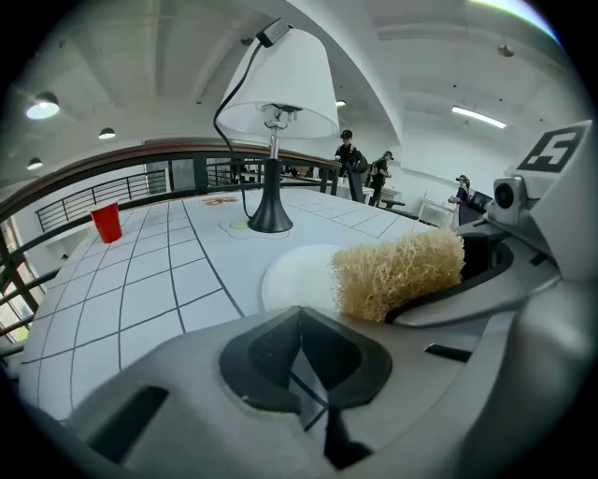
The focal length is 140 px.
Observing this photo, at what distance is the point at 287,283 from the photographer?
15.8 centimetres

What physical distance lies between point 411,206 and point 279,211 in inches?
190.89

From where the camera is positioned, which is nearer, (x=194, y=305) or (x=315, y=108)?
(x=194, y=305)

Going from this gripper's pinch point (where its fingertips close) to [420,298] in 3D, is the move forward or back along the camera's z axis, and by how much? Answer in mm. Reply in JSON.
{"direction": "back", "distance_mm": 50}

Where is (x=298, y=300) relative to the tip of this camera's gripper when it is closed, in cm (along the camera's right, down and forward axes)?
(-0.8, 1.2, 2.9)

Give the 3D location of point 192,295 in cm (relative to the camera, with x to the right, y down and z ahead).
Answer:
(-11.0, 6.0, 12.1)

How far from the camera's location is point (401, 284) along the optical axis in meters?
0.06

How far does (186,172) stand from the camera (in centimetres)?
464.5

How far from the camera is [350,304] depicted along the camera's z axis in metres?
0.07

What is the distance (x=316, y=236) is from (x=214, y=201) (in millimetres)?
393

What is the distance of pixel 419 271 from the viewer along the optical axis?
0.06 m

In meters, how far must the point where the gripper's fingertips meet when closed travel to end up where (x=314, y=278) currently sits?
0.06

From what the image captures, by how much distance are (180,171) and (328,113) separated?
6912 millimetres

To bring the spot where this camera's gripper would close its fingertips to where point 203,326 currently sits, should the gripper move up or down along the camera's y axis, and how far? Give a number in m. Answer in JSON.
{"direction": "down", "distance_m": 0.023}

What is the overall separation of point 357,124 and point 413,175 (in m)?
2.49

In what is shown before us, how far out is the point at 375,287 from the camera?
0.217 ft

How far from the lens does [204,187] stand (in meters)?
0.60

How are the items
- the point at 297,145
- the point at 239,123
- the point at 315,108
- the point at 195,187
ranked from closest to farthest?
the point at 315,108
the point at 239,123
the point at 195,187
the point at 297,145

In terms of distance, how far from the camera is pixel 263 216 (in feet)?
0.89

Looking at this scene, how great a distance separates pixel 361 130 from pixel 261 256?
18.170 ft

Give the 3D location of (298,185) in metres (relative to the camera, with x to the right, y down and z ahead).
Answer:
(-0.003, -0.424, 1.108)

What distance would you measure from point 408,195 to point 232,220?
4.90 metres

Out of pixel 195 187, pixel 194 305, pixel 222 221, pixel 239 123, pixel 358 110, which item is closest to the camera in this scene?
pixel 194 305

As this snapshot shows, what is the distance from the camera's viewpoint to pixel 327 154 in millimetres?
4670

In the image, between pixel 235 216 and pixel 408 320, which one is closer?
pixel 408 320

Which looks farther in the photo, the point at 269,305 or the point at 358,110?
the point at 358,110

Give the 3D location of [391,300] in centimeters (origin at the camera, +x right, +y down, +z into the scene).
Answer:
(5.0, 3.4, 6.5)
